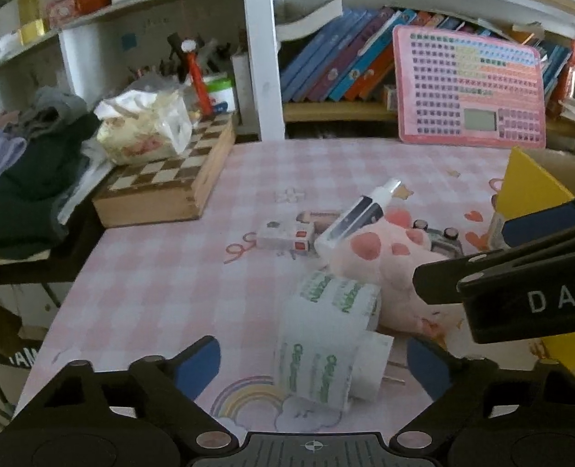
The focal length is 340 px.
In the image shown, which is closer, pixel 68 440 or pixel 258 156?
pixel 68 440

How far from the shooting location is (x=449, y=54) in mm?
499

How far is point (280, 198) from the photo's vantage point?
0.43 metres

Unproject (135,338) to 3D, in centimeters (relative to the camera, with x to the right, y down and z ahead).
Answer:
(-13.6, 9.0, 27.1)

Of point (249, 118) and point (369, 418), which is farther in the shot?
point (249, 118)

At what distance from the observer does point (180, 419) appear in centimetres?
6.5

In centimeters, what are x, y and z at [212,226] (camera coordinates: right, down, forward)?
(-8.8, -0.9, 39.4)

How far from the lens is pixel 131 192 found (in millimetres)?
390

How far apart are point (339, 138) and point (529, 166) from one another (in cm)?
40.6

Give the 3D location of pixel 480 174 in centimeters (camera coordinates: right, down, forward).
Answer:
(28.7, -9.3, 45.2)

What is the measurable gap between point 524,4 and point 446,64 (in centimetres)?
30.3

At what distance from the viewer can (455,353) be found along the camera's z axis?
231 mm

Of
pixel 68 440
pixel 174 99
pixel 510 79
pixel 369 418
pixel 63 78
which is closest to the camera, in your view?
pixel 68 440

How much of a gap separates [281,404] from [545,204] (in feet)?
0.84

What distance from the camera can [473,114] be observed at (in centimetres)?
52.1

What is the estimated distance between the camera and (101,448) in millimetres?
51

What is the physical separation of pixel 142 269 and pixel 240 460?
12.88 inches

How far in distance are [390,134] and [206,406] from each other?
55.4 cm

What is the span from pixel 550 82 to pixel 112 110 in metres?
0.84

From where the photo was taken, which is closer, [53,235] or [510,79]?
[53,235]

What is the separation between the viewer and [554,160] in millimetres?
257

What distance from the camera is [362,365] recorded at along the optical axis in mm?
199

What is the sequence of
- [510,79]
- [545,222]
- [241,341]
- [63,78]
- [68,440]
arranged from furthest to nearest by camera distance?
[63,78], [510,79], [241,341], [545,222], [68,440]
